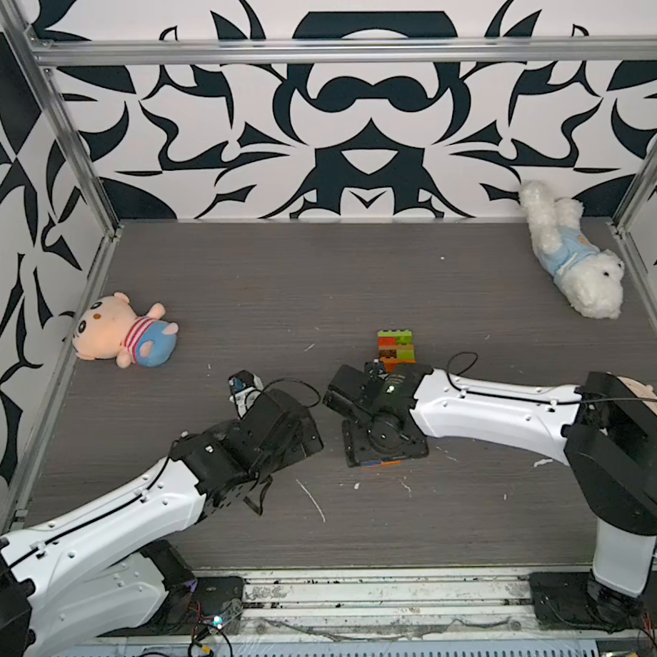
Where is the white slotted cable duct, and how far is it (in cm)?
(527, 656), 72.2 cm
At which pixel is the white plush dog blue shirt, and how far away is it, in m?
(590, 275), 1.020 m
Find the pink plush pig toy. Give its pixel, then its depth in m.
(106, 326), 0.949 m
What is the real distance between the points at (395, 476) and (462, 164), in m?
0.66
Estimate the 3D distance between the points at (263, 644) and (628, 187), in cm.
112.2
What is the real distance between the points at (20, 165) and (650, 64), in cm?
113.8
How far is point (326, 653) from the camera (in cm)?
72.0
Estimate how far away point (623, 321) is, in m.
1.06
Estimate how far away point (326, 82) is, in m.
1.01
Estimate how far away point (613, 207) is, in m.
1.25
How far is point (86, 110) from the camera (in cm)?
104.3
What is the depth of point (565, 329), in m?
1.06
